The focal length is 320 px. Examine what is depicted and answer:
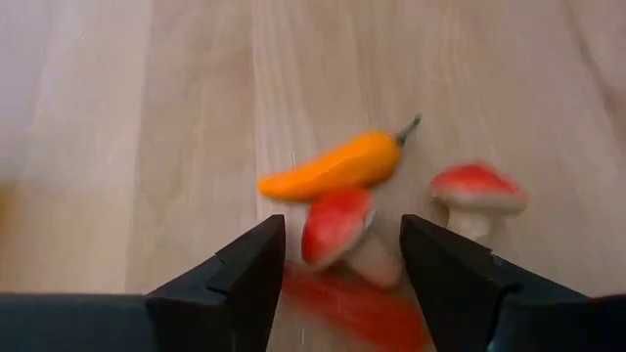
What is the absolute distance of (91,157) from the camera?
127 mm

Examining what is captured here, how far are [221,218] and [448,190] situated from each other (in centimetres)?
7.9

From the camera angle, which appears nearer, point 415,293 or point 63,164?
point 415,293

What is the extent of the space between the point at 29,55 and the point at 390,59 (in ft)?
0.537

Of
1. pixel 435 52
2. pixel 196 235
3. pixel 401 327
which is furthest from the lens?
pixel 435 52

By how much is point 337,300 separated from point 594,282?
8.7 centimetres

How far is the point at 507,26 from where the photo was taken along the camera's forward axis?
0.458 ft

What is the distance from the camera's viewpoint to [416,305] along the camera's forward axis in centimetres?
10.2

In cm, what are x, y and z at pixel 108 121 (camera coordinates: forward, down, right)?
(13.2, -2.4, -8.7)

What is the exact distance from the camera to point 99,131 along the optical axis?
0.428 ft

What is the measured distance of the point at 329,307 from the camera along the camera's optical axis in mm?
100

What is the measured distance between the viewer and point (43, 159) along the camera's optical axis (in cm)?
12.7

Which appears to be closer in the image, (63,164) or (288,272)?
(288,272)

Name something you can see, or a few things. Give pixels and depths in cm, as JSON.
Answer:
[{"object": "orange pepper", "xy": [336, 163], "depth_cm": 11.0}]

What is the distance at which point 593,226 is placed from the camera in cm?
11.1

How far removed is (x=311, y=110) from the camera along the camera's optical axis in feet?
0.426

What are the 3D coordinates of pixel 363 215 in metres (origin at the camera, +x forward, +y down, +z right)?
(0.093, 0.011, 0.014)

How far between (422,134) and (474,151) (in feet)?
0.069
